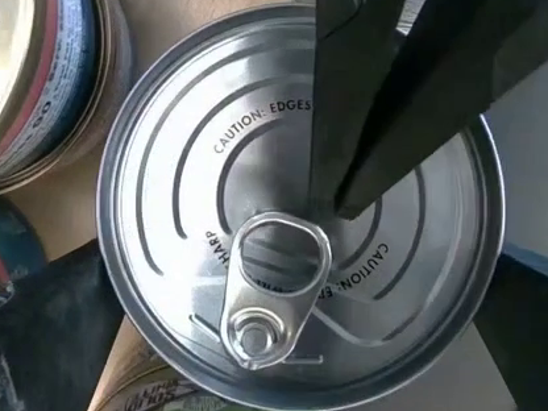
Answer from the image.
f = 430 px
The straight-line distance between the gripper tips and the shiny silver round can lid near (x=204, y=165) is 1.4 inches.
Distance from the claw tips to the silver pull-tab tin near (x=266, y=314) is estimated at 1.1 inches.
